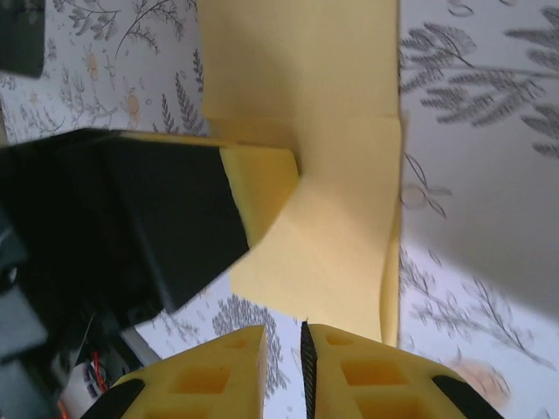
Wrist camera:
how far to the paper at pixel column 340, row 226 from gripper tips in each direction
(Unit: centimeters) 2.2 cm right, 0.9 cm up and 4.8 cm forward
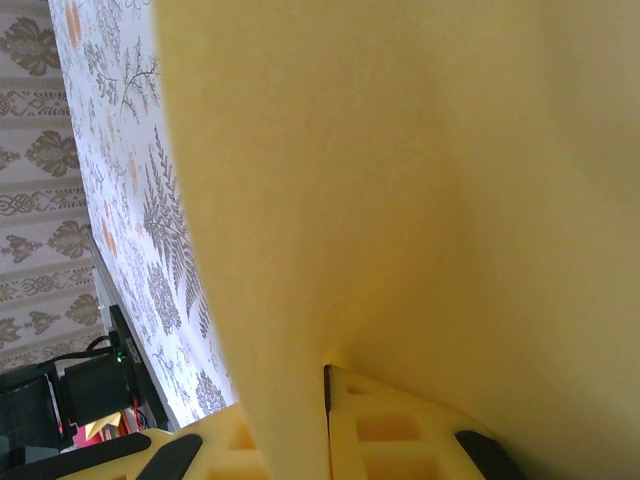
how far to the paper at pixel column 420, row 180 from gripper tips in each direction
(Unit: centimeters) 1.5 cm right, 5.3 cm up and 0.7 cm back
